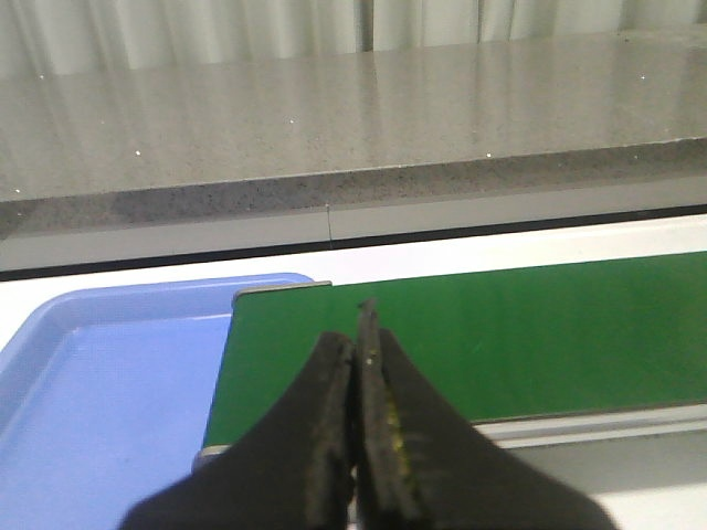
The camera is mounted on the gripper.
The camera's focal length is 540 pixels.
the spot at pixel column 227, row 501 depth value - 0.061 meters
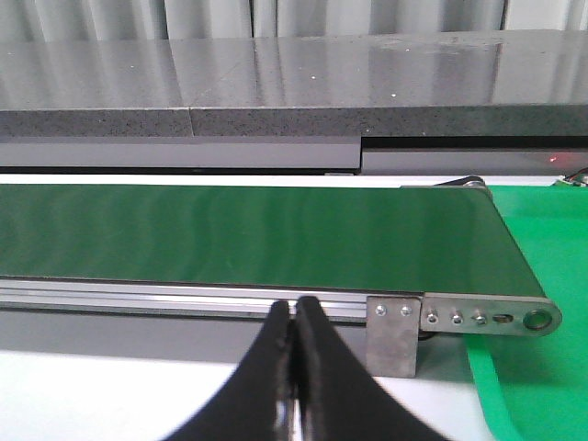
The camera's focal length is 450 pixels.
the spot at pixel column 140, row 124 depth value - 0.600 meters
